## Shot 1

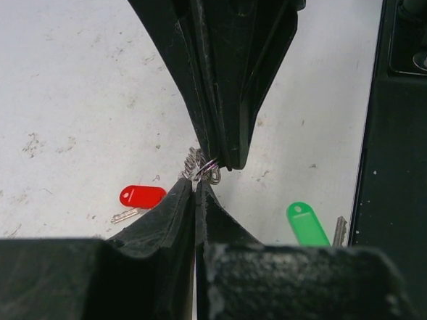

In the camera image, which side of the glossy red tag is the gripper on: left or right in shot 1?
Right.
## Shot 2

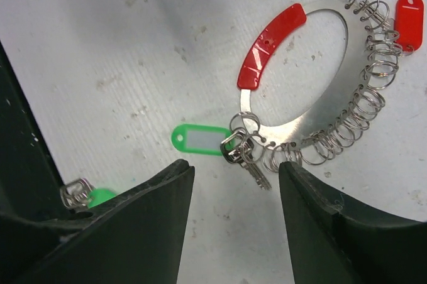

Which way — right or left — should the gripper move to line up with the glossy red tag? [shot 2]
Right.
